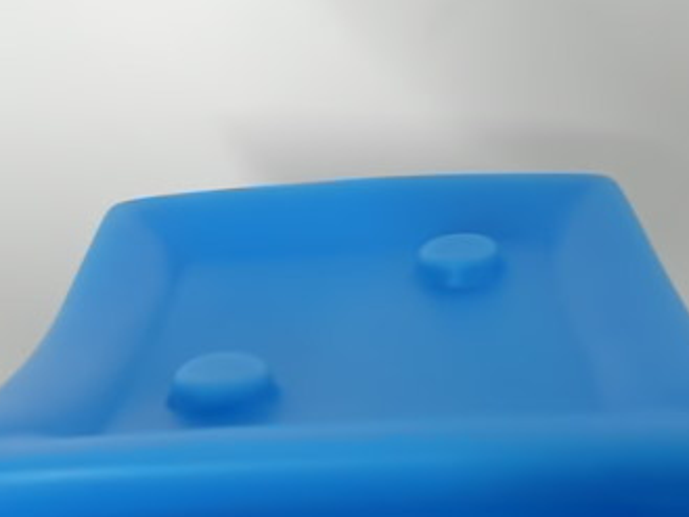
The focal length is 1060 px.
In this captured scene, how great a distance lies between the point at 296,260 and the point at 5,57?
6.5 centimetres

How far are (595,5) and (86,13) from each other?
0.224 ft

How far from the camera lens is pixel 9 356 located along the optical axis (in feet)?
0.526

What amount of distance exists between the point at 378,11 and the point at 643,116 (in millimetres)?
40

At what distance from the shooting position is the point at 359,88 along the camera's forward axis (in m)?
0.144

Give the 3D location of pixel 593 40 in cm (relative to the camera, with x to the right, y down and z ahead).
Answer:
(3.4, -2.9, 14.1)

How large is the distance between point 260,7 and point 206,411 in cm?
7.6

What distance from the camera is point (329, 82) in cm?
14.4

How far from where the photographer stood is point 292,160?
0.486ft

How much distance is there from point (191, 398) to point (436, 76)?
0.077m

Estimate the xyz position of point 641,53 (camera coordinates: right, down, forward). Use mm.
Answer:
(40, -28, 141)

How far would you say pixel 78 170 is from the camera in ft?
0.491

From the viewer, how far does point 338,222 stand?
10.5 centimetres

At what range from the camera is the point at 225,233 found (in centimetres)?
10.5

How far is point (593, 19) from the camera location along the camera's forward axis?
140 millimetres

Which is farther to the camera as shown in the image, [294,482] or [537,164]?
[537,164]

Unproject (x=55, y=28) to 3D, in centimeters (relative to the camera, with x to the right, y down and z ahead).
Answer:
(-3.9, -3.1, 14.2)

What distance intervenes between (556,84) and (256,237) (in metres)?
0.058

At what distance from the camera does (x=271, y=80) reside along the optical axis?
5.67 inches

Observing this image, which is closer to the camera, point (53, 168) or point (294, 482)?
point (294, 482)
